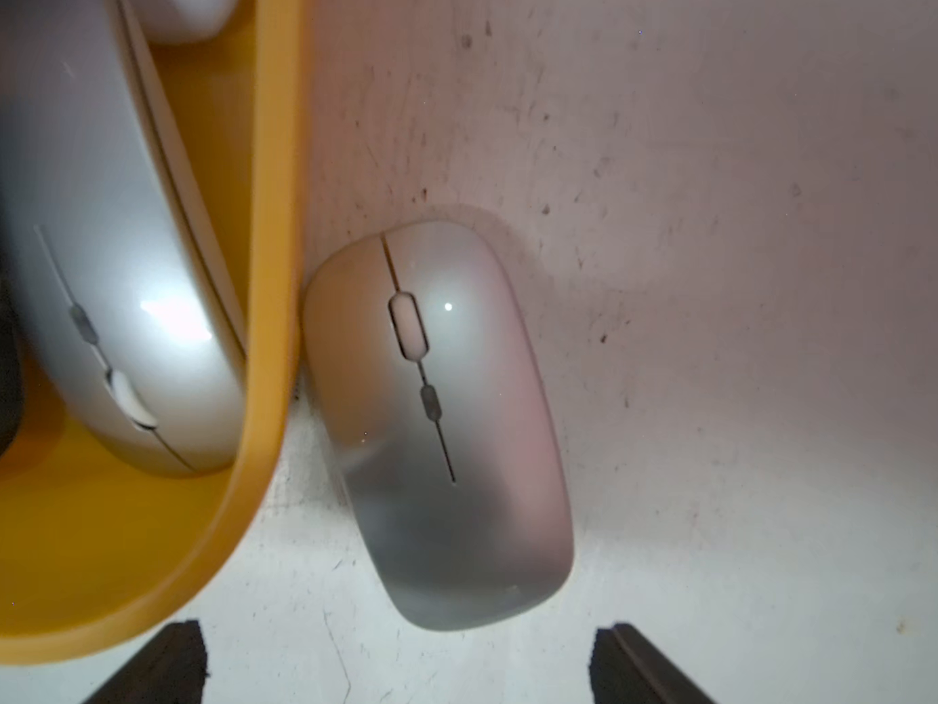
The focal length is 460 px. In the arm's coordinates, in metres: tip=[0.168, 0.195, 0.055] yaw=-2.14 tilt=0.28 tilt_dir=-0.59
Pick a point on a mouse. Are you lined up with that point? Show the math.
Mouse: pixel (422, 365)
Spot straight below the gripper: (411, 570)
Offset right in the picture: about 0.002 m
Offset up in the picture: about 0.052 m
Picture right, in the arm's axes = (cos(yaw), sin(yaw)) = (cos(-2.14), sin(-2.14)) = (-0.539, -0.842)
Picture up, in the arm's axes = (-sin(yaw), cos(yaw)) = (0.842, -0.539)
Move = offset right * picture right + offset up * picture up = 0.002 * (-0.539, -0.842) + 0.052 * (0.842, -0.539) = (0.043, -0.030) m
Goal = tip + move = (0.168, 0.195) + (0.043, -0.030) = (0.211, 0.165) m
Length of the move = sqrt(0.043^2 + (-0.030)^2) = 0.052 m
Lined up (within 0.02 m)? 0.052 >= 0.02, so no
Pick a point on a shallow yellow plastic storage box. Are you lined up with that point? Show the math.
Shallow yellow plastic storage box: pixel (38, 560)
Spot straight below the gripper: (411, 570)
Offset right in the picture: about -0.079 m
Offset up in the picture: about 0.016 m
Picture right, in the arm's axes = (cos(yaw), sin(yaw)) = (cos(-2.14), sin(-2.14)) = (-0.539, -0.842)
Picture up, in the arm's axes = (-sin(yaw), cos(yaw)) = (0.842, -0.539)
Move = offset right * picture right + offset up * picture up = -0.079 * (-0.539, -0.842) + 0.016 * (0.842, -0.539) = (0.056, 0.058) m
Goal = tip + move = (0.168, 0.195) + (0.056, 0.058) = (0.224, 0.253) m
Length of the move = sqrt(0.056^2 + 0.058^2) = 0.081 m
Lined up (within 0.02 m)? 0.081 >= 0.02, so no
